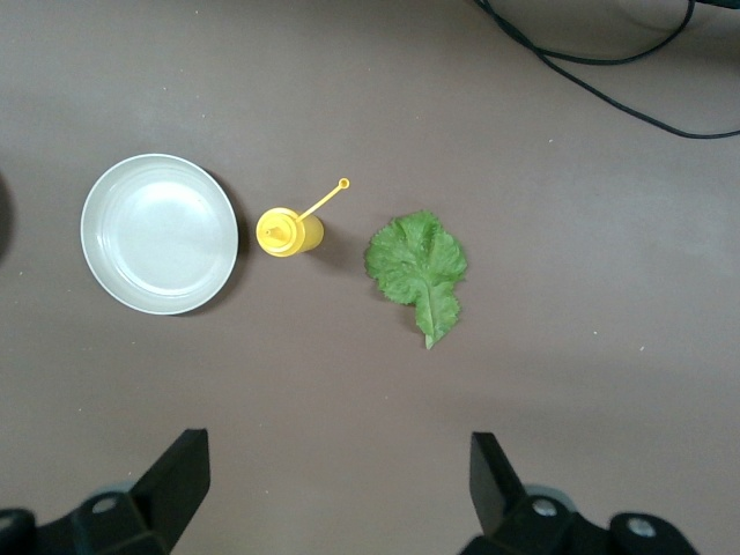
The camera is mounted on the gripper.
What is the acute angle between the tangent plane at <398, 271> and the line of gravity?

around 77°

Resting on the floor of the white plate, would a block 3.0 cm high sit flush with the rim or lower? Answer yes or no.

no

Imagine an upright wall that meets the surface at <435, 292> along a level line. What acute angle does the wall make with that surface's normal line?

around 13°

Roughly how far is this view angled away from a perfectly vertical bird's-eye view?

around 6°

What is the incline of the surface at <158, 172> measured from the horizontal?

around 23°

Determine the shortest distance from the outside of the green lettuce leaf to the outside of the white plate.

around 16.1 cm

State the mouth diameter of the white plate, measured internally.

around 18.5 cm

